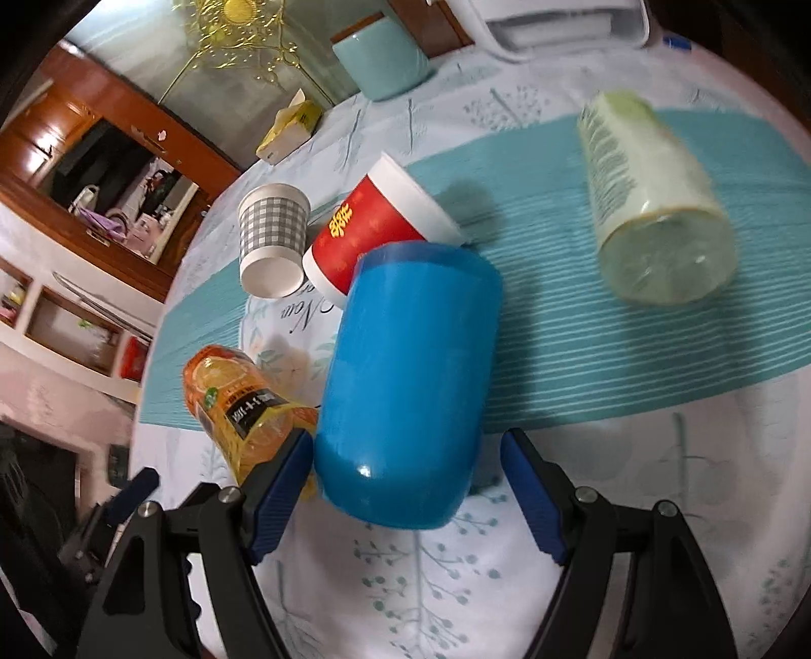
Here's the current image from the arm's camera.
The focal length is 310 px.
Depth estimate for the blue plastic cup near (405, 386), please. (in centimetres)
That's 9.9 cm.
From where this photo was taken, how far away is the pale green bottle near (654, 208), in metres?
Close to 0.068 m.
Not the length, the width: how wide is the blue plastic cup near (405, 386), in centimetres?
Looks like 6.0 cm.
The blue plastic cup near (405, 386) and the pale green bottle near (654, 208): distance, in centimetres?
Estimated: 10.3 cm.
